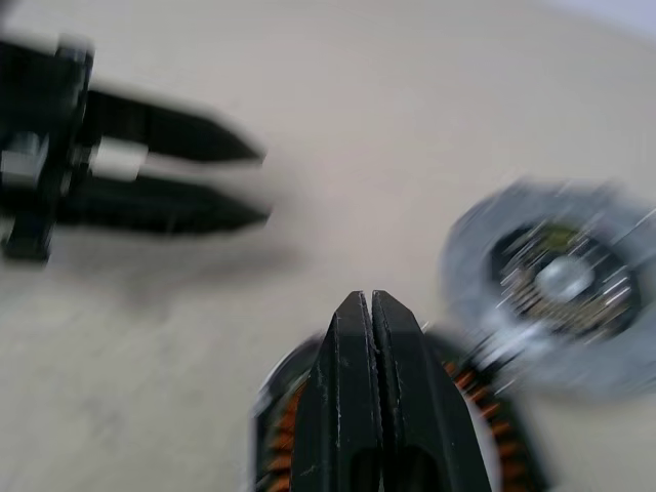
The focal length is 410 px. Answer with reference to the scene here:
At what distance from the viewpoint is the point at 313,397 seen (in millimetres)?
68

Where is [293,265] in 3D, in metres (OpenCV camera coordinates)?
(-0.016, 0.011, 0.196)

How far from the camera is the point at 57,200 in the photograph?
14.3 centimetres

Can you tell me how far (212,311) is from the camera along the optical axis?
0.18m

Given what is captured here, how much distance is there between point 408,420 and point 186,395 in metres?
0.12

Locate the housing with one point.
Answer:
(288, 432)

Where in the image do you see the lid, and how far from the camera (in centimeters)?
[559, 288], 15.4 centimeters

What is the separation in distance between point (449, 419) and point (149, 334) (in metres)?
0.15

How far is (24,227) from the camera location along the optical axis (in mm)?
141

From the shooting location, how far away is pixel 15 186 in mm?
136

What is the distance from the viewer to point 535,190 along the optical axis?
0.17 meters

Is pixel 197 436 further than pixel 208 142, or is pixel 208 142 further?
pixel 208 142

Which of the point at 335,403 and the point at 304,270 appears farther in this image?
the point at 304,270

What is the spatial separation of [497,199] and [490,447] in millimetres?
98

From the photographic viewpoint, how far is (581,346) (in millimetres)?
140

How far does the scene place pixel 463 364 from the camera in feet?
0.47

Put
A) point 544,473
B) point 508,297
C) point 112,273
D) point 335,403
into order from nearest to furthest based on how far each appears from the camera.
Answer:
1. point 335,403
2. point 544,473
3. point 508,297
4. point 112,273

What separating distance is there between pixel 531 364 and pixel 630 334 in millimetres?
36

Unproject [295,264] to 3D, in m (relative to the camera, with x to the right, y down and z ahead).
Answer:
(-0.015, 0.010, 0.196)
